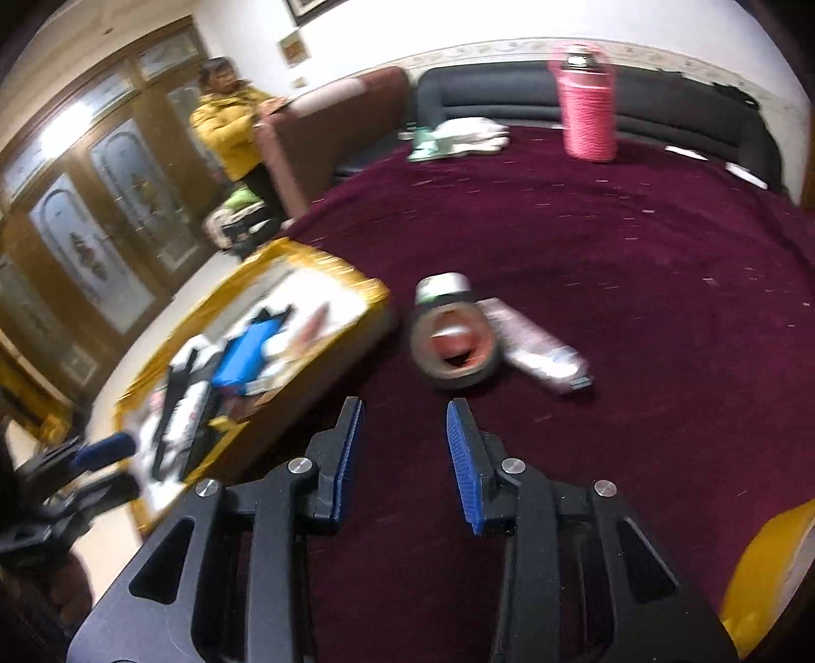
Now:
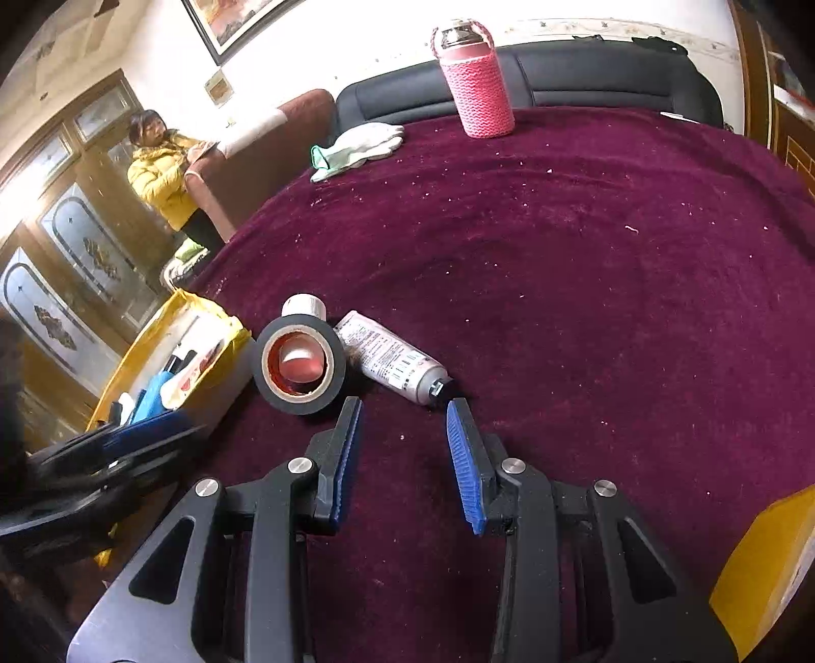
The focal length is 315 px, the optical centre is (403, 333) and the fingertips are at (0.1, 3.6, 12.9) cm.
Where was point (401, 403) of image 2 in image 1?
[535, 392]
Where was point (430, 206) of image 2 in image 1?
[548, 216]
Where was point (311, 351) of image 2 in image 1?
[468, 330]
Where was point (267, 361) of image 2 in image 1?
[421, 331]
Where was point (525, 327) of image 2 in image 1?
[634, 343]
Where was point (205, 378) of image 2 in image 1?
[338, 338]
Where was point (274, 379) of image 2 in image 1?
[426, 350]
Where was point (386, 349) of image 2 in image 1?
[538, 340]
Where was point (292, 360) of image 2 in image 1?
[446, 335]
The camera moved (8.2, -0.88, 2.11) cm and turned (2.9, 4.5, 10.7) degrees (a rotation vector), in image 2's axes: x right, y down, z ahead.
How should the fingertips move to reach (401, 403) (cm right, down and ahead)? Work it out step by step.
Match in image 1: (535, 392)
Lens distortion: too large to triangulate
Depth ≈ 17.5 cm
Right of the camera = (x - centre x) * depth / focal length = (401 - 403) * 17.5 / 315 = -0.1 cm
Down from the camera = (y - centre y) * depth / focal length = (403 - 333) * 17.5 / 315 = 3.9 cm
From the fingertips = (right, down, depth) - fingertips = (-0.1, 3.9, 17.5) - (0.1, 3.6, 12.9) = (-0.2, 0.3, 4.6) cm
Would closing now pinch that exact spot? no
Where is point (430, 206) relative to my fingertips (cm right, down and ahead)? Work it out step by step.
Match in image 1: (548, 216)
Lens distortion: too large to triangulate
Depth ≈ 29.8 cm
Right of the camera ≈ 2.7 cm
Down from the camera ≈ -12.8 cm
From the fingertips = (right, down, depth) - fingertips = (2.7, -12.8, 29.8) - (0.1, 3.6, 12.9) = (2.6, -16.4, 16.9) cm
Would closing now pinch that exact spot? no
